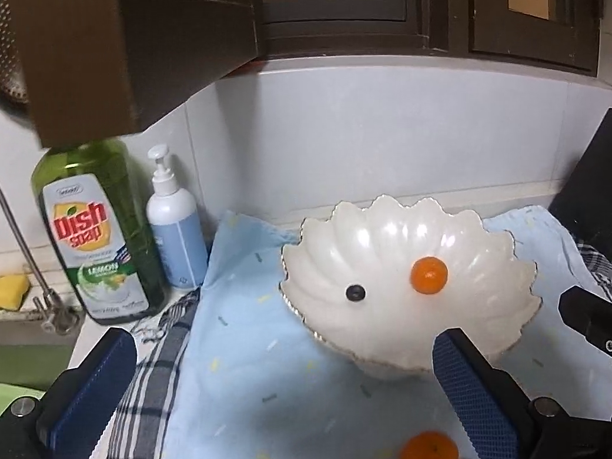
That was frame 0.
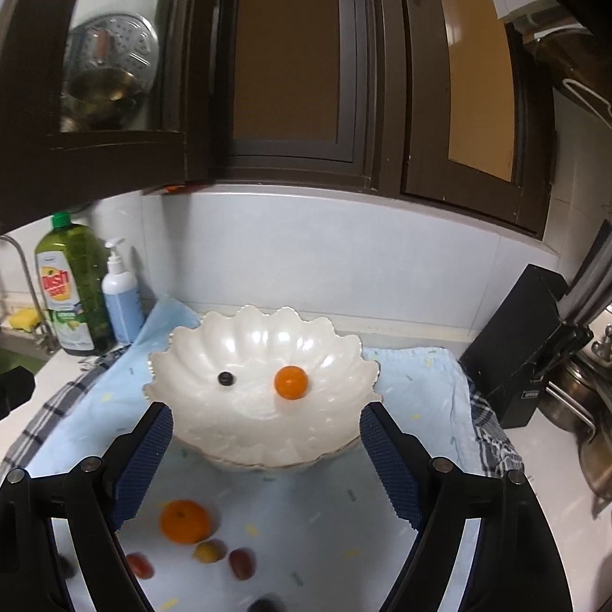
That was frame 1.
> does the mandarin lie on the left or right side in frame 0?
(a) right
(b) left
a
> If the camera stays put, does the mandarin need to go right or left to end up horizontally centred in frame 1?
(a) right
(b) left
a
